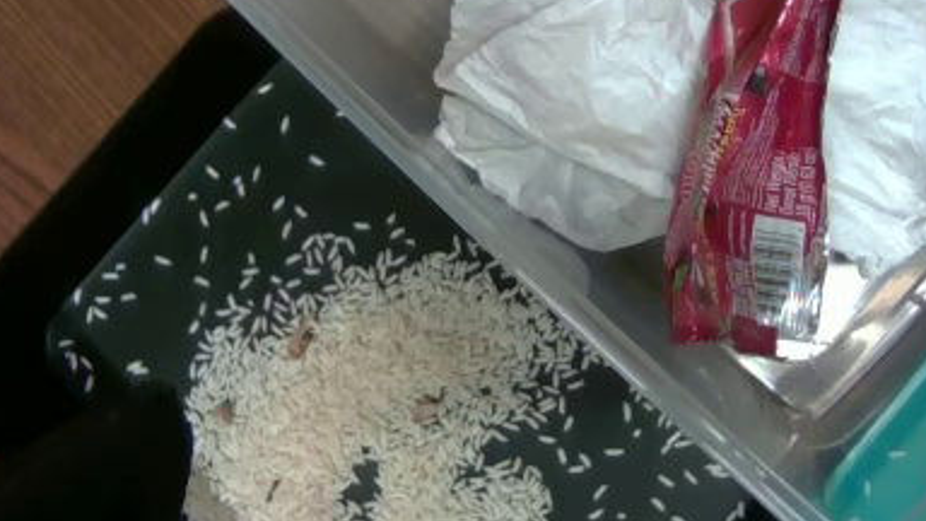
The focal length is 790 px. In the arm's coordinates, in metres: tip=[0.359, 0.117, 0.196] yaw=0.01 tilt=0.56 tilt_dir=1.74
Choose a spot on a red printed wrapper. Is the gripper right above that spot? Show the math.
Red printed wrapper: at (748, 208)
Where the gripper would land: (602, 325)
Error right in the picture ≈ 0.042 m
Error up in the picture ≈ 0.031 m
Picture right, in the arm's axes = (cos(yaw), sin(yaw)) = (cos(0.01), sin(0.01)) = (1.000, 0.010)
Picture up, in the arm's axes = (-sin(yaw), cos(yaw)) = (-0.010, 1.000)
Move = error right × picture right + error up × picture up = 0.042 × (1.000, 0.010) + 0.031 × (-0.010, 1.000) = (0.042, 0.031) m
Goal = tip + move = (0.359, 0.117) + (0.042, 0.031) = (0.401, 0.148) m
Length of the move = √(0.042² + 0.031²) = 0.052 m
Lined up (within 0.02 m)? 0.052 ≥ 0.02, so no
